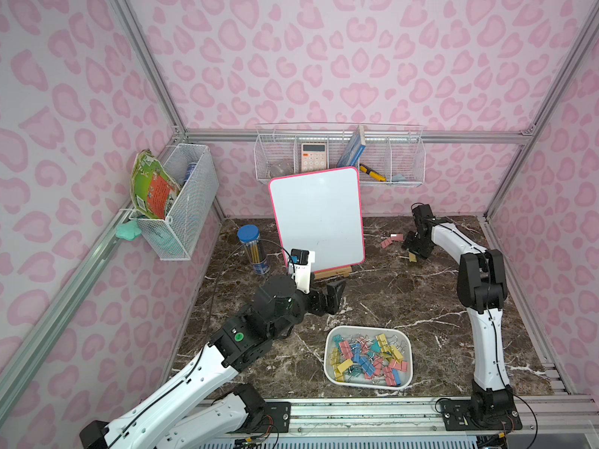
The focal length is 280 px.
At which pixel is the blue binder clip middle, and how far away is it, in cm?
(366, 365), 78.9 cm
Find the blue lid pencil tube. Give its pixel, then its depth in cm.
(249, 235), 90.7 cm
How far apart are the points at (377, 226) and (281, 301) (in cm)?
77.6
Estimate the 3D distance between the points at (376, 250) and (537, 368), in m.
0.625
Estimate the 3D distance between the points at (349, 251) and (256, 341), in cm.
55.7
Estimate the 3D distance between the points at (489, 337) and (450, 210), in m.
0.722
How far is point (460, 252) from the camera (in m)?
0.681
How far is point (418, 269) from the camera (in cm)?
106.0
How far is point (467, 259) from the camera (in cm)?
63.1
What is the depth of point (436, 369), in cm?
82.7
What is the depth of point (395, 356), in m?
0.796
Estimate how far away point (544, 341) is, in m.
0.926
